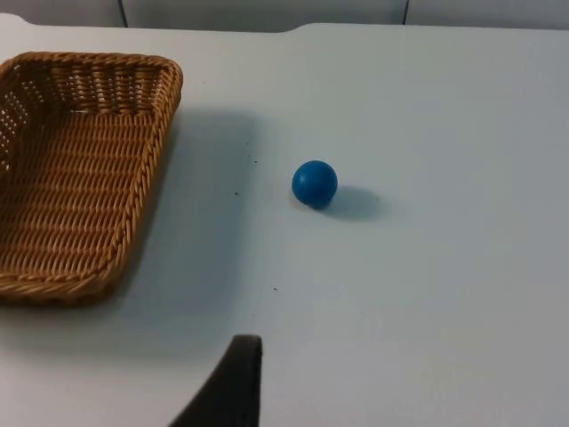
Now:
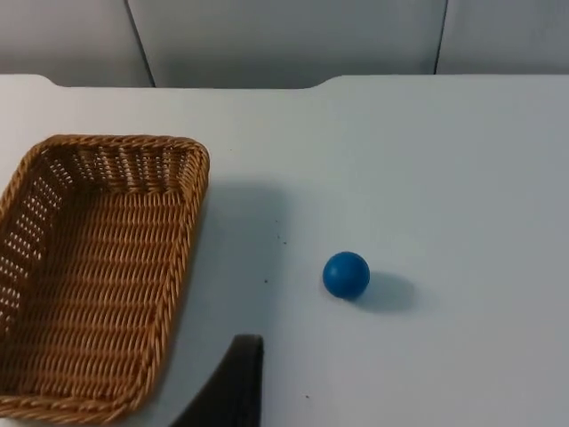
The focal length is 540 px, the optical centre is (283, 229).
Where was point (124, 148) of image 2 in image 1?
[97, 65]
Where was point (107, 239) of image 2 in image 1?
[76, 153]
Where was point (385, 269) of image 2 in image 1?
[353, 183]
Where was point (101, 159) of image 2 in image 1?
[74, 78]
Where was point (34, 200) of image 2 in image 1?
[4, 112]
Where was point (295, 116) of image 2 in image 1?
[268, 56]
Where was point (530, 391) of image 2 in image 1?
[488, 284]
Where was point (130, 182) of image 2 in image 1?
[101, 103]
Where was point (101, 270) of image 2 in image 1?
[70, 179]
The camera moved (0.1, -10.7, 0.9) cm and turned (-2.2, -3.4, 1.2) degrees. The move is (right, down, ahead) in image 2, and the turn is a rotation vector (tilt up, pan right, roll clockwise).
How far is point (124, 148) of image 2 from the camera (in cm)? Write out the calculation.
In image 1: (97, 65)
Lens distortion: small
Without the rotation = (97, 65) rotated by (2.2, 3.4, -1.2) degrees = (127, 49)
Parallax in y = 49 − 148 = -99 px
Pixels from centre = 49 − 229 = -180 px
Depth = (focal length × move down − pixels from centre × move ahead) ÷ parallax = (540 × (-10.7) − (-180) × 0.9) ÷ (-99) = (-5778 − (-162)) ÷ (-99) = -5616 ÷ (-99) = 56.7 cm
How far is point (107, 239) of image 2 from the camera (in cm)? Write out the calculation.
In image 1: (76, 153)
Lens distortion: small
Without the rotation = (76, 153) rotated by (2.2, 3.4, -1.2) degrees = (109, 137)
Parallax in y = 137 − 239 = -102 px
Pixels from centre = 137 − 229 = -92 px
Depth = (focal length × move down − pixels from centre × move ahead) ÷ parallax = (540 × (-10.7) − (-92) × 0.9) ÷ (-102) = (-5778 − (-82.8)) ÷ (-102) = -5695.2 ÷ (-102) = 55.8 cm
